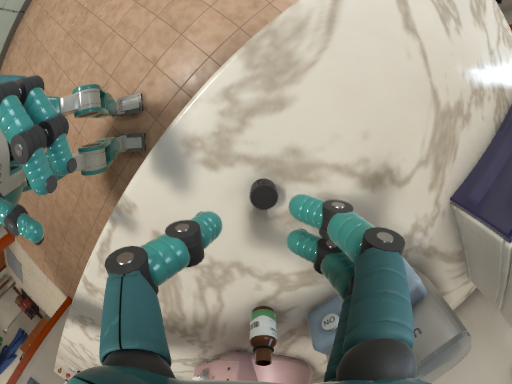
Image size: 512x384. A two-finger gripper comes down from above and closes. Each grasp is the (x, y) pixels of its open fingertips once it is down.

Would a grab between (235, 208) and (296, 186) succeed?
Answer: Yes

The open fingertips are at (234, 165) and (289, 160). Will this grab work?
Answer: No

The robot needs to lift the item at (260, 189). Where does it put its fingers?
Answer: [[236, 192], [290, 190]]

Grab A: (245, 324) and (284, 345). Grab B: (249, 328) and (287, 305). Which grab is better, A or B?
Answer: A

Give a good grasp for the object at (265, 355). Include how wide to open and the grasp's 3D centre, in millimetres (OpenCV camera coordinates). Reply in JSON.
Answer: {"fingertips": [[239, 336], [287, 336]], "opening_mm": 51, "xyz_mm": [8, 152, 192]}

